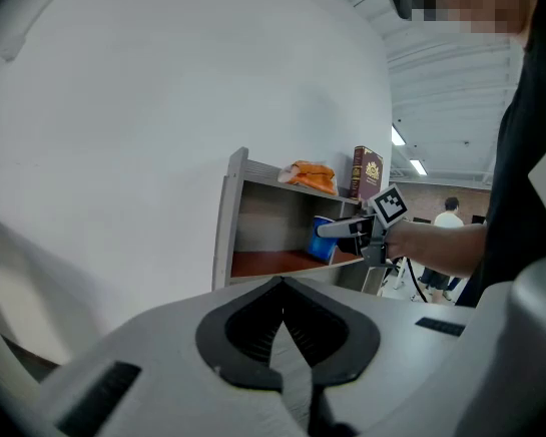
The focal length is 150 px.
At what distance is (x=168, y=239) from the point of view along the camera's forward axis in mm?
348

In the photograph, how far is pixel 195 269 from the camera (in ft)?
1.294

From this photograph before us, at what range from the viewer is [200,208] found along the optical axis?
371mm

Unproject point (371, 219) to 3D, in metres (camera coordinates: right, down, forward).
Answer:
(0.184, 0.004, 0.253)

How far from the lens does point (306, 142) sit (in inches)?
18.51

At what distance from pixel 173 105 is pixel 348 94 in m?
0.711

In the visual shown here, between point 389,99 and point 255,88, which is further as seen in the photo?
point 389,99

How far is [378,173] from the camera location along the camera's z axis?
0.548m

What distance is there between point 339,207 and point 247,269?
0.309 meters

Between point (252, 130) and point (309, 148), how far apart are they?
20.8cm

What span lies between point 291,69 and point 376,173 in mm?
530

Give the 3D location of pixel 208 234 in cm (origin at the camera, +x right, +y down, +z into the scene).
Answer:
(-17.2, 4.3, 39.3)

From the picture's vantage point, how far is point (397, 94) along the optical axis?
50.33 inches

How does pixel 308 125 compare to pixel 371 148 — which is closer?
pixel 308 125

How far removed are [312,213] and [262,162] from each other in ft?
0.823

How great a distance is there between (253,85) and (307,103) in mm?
201

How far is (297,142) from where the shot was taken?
454 millimetres

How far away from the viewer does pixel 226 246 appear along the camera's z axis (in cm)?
29.7

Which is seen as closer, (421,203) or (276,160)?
(276,160)

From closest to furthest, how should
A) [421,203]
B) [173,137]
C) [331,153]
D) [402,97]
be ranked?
[173,137], [331,153], [402,97], [421,203]

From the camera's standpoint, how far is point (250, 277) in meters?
0.327

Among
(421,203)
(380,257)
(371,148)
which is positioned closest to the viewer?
(380,257)

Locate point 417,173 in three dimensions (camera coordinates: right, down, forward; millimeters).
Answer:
(4822, -1390, 3692)
